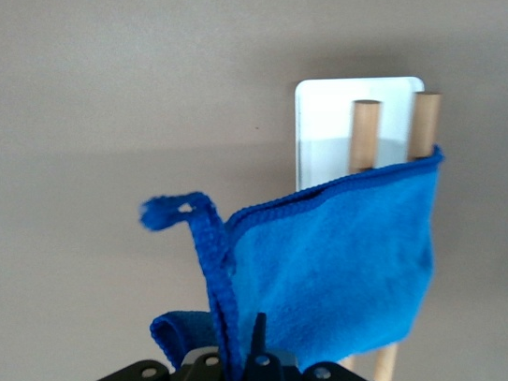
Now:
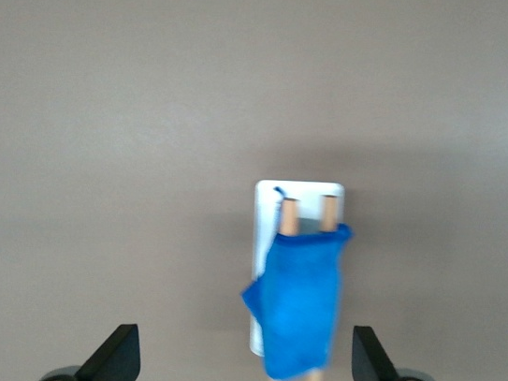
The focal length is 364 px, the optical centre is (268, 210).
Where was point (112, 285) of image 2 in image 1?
[114, 238]
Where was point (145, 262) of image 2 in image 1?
hidden
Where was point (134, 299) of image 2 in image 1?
[144, 254]
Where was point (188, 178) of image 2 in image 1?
[195, 86]
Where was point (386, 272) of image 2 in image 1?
[480, 203]
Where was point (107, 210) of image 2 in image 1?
[89, 141]
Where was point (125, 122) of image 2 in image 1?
[92, 5]
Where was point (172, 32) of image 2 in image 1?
out of view
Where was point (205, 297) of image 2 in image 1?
hidden
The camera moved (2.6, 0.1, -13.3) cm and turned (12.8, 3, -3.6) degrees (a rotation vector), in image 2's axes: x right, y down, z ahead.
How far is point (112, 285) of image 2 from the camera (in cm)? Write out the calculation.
In image 1: (114, 238)
Lens distortion: small
With the camera's turn undone = (114, 238) rotated by (-12.8, -3, 3.6) degrees = (80, 313)
Shift in x = 80 - 112 = -32 px
Pixels from centre = 80 - 268 = -188 px
Depth = (focal length · move right - pixels from centre · move ahead) / shift = (364 · 2.6 - (-188) · (-13.3)) / (-32) = (946.4 - 2500.4) / (-32) = -1554 / (-32) = 48.6 cm
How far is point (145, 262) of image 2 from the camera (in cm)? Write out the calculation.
In image 1: hidden, so can't triangulate
Estimated depth ≈ 48.7 cm
